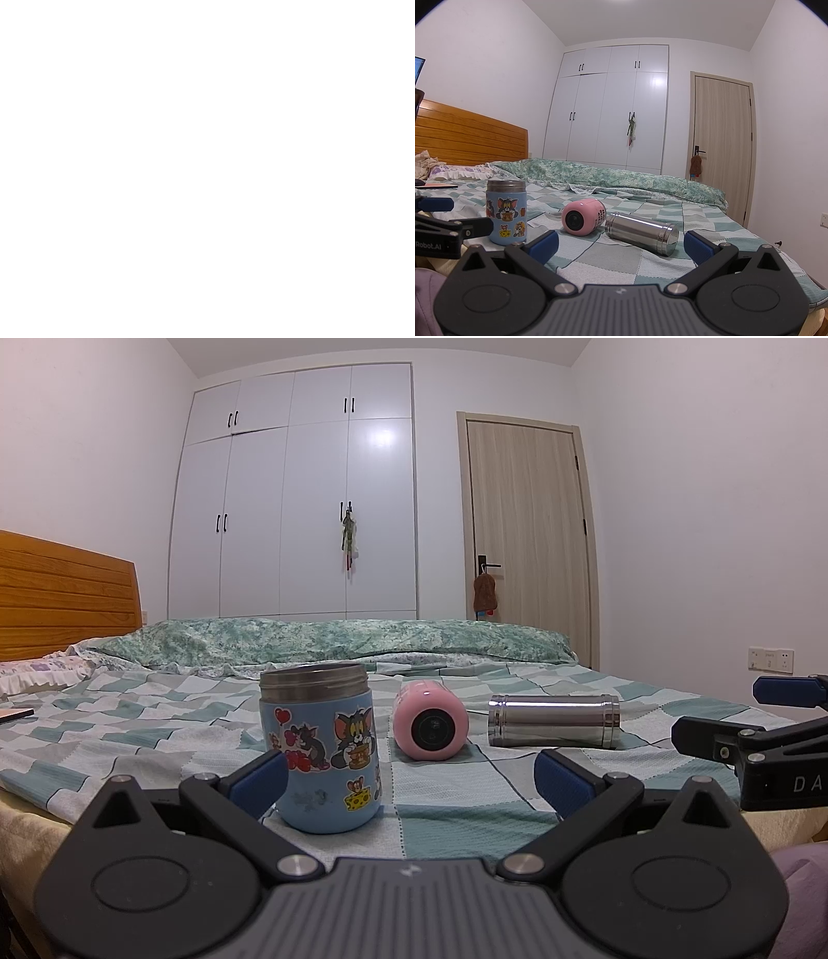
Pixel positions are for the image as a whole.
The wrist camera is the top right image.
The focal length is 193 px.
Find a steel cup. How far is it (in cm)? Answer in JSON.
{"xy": [642, 232], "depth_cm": 37.0}
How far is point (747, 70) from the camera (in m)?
1.978
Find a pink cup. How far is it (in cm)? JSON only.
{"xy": [583, 217], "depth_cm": 40.7}
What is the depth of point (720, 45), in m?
2.053
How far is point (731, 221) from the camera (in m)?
0.622
